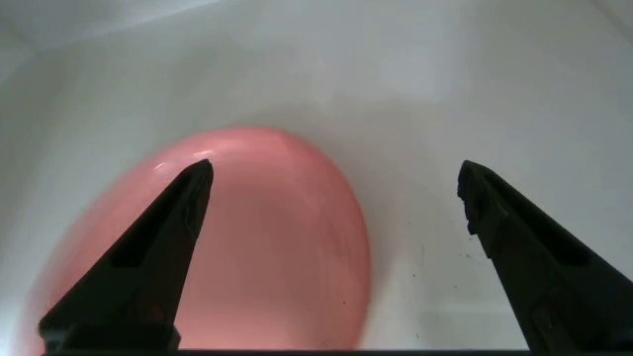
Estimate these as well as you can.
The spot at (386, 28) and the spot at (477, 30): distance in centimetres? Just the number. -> 6.3
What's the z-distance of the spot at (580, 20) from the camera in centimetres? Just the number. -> 18.6
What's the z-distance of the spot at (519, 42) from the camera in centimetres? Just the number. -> 19.2
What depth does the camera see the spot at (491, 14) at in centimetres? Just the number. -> 21.3
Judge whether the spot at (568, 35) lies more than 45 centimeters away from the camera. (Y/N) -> N
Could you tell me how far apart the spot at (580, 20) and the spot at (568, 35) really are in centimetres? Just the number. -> 1.3
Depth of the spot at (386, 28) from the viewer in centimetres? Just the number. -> 23.9
